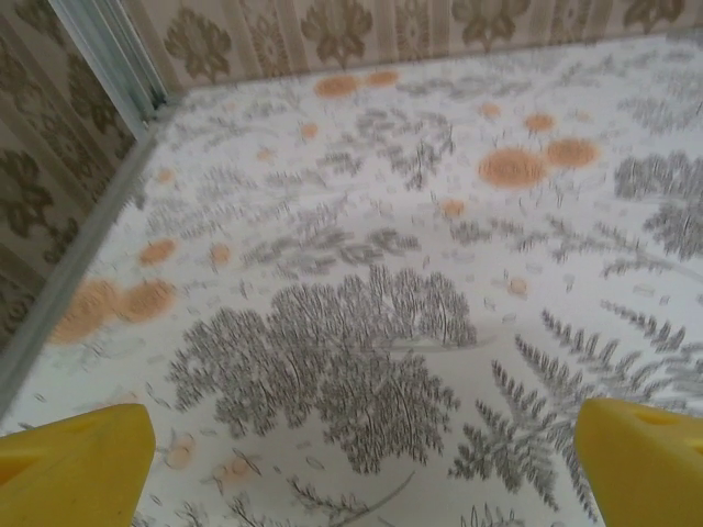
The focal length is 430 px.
- What depth would a depth sensor at the camera report for the surface at (280, 292)?
a) 1.580 meters b) 0.452 meters c) 0.241 meters d) 0.845 meters
- c
- Tell me how much more distant the surface at (7, 310) is than the surface at (188, 399).
a) 0.493 meters b) 0.103 meters c) 0.225 meters
- b
- How far is the surface at (469, 412) from me, looking through this camera?
a) 0.184 meters b) 0.279 meters
- a
- Find the depth of the surface at (494, 337).
a) 0.142 meters b) 0.205 meters
- b
- Which of these two is further from the camera: the surface at (249, 96), the surface at (314, 157)?
a) the surface at (314, 157) b) the surface at (249, 96)
- b
- The surface at (7, 310) is how far from the surface at (494, 337)?
a) 0.340 meters b) 1.018 meters c) 0.588 meters
- a
